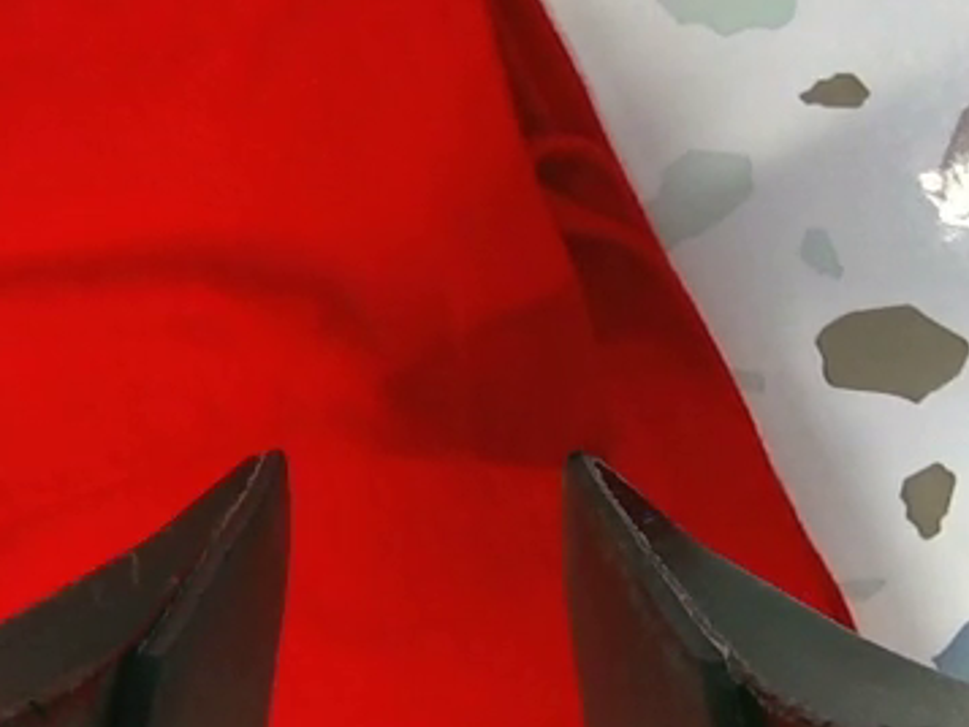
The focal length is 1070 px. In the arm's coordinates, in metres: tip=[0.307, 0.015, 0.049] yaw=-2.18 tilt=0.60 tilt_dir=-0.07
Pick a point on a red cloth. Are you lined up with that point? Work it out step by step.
Red cloth: at (202, 158)
Spot straight below the gripper: (497, 383)
Gap right in the image ≈ -0.053 m
Gap up in the image ≈ 0.035 m
Image right, in the arm's axes = (cos(yaw), sin(yaw)) = (cos(-2.18), sin(-2.18)) = (-0.572, -0.820)
Image up, in the arm's axes = (-sin(yaw), cos(yaw)) = (0.820, -0.572)
Move = gap right × image right + gap up × image up = -0.053 × (-0.572, -0.820) + 0.035 × (0.820, -0.572) = (0.059, 0.023) m
New position = tip + move = (0.307, 0.015) + (0.059, 0.023) = (0.366, 0.038) m
Length of the move = √(0.059² + 0.023²) = 0.063 m
Lined up (within 0.02 m)? 0.063 ≥ 0.02, so no
